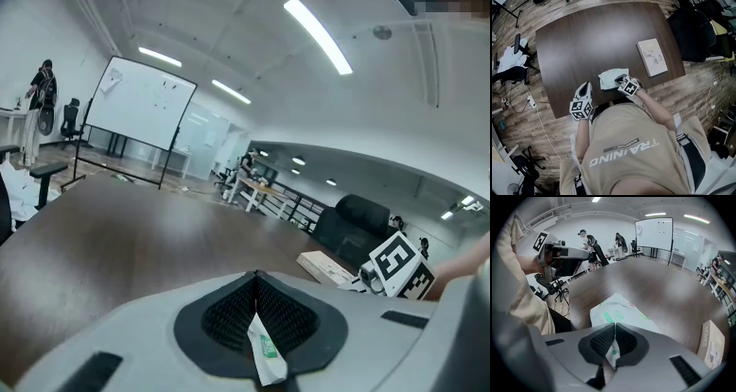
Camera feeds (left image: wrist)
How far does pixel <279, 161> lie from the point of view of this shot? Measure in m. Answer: 5.883
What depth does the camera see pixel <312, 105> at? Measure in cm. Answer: 314.5
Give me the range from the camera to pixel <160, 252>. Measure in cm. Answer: 27.8
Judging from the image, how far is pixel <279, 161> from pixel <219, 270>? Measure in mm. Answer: 6015
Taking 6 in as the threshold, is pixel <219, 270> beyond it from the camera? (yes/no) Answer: yes
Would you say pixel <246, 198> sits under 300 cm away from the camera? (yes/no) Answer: no
